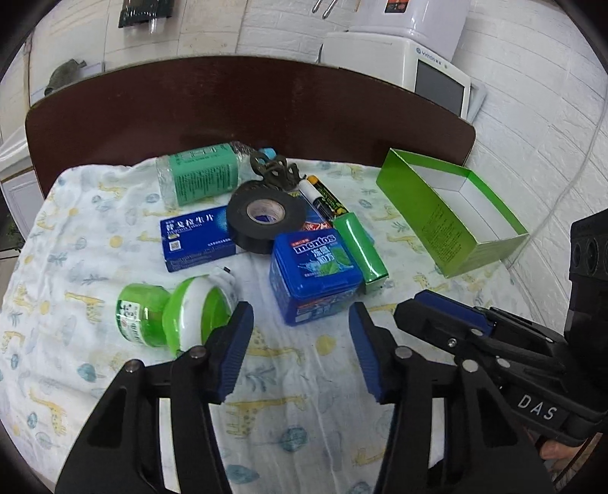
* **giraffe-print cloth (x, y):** (296,399)
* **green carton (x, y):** (361,249)
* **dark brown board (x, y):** (247,106)
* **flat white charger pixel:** Flat white charger not found
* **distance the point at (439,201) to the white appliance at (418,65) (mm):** 273
